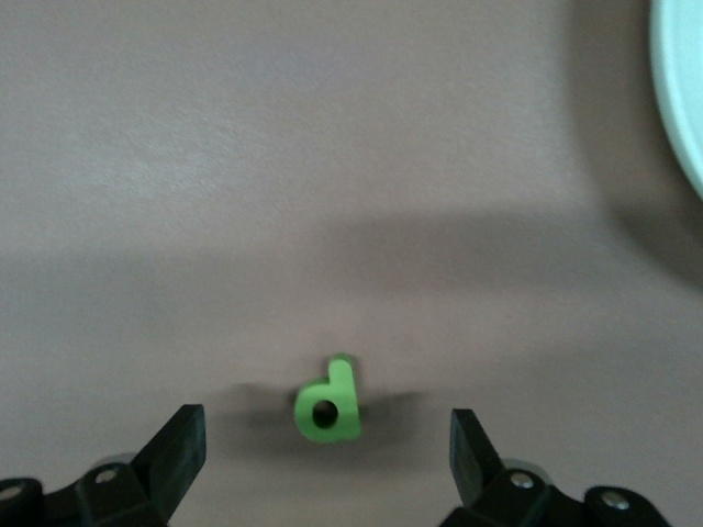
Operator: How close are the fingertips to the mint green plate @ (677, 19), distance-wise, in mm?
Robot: 178
